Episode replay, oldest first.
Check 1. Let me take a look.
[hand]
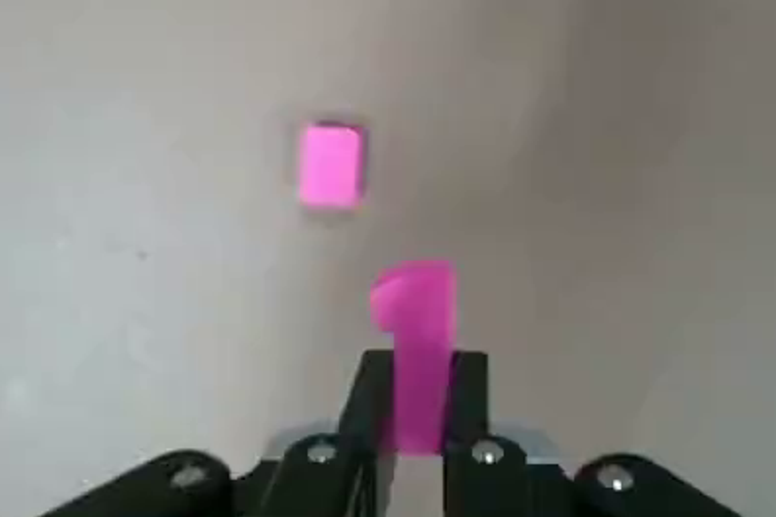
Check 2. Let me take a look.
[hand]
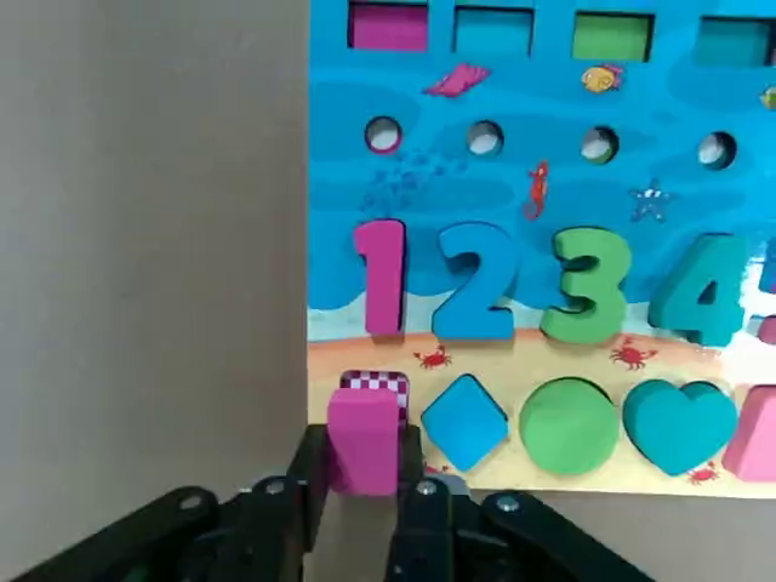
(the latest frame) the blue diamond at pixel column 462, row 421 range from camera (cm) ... 16.1
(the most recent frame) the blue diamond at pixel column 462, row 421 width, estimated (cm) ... 2.6
